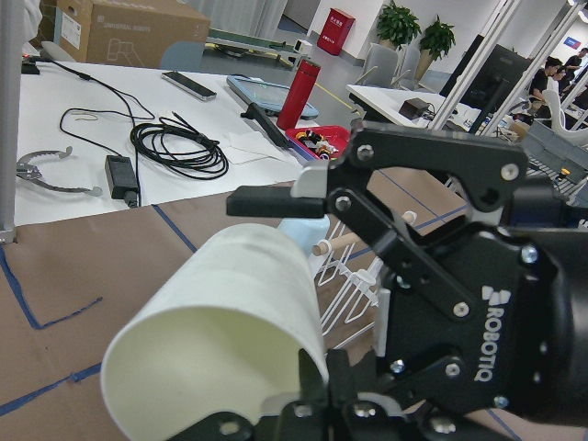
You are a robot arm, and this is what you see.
the point at [168, 372] or the point at [433, 187] nearer to camera
Answer in JSON.
Answer:
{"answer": "point at [168, 372]"}
the point at [247, 153] or the point at [260, 109] nearer to camera
Answer in JSON.
Answer:
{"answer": "point at [247, 153]"}
the point at [235, 141] or the point at [559, 218] nearer to camera
Answer in JSON.
Answer:
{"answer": "point at [559, 218]"}
Would the point at [102, 111] be more than 63 cm from the camera in this shot? Answer in JSON.
Answer:
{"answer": true}
What's the as-the-crow-flies distance from the point at [433, 187] to the point at [247, 153] in centimetres? Answer in JSON.
Answer:
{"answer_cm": 57.2}
